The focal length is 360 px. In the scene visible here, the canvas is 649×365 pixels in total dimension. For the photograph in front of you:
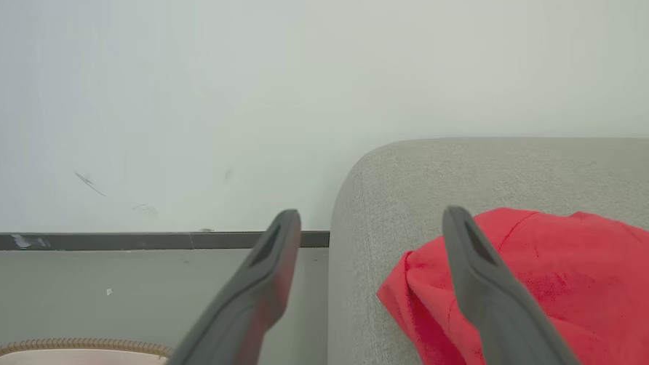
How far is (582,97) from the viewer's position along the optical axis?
539 mm

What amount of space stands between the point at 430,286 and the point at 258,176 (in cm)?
49.3

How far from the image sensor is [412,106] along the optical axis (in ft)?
1.85

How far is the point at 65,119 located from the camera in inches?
23.64

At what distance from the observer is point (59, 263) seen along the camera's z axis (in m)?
0.74

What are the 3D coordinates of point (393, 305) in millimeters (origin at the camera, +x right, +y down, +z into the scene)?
(47, 84, 238)

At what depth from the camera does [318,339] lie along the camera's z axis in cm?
58.7

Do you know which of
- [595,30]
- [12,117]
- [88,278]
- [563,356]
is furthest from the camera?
[88,278]

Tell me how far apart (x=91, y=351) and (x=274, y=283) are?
47.8 centimetres

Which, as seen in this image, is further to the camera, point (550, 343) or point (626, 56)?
point (626, 56)

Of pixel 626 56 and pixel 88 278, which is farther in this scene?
pixel 88 278

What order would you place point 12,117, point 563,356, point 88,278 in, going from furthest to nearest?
point 88,278 > point 12,117 > point 563,356

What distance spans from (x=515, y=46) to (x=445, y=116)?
136 mm

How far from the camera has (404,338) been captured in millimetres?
233

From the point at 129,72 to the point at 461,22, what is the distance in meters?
0.47

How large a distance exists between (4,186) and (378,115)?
2.258 ft

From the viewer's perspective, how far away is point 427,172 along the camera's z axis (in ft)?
1.22

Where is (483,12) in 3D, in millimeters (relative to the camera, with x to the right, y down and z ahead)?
(213, -227, 479)

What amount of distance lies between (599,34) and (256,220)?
63.5 cm

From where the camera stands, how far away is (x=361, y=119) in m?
0.58

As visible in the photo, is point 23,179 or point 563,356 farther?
point 23,179

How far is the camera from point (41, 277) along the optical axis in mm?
708

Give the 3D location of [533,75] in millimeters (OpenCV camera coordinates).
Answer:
(313, -160, 525)
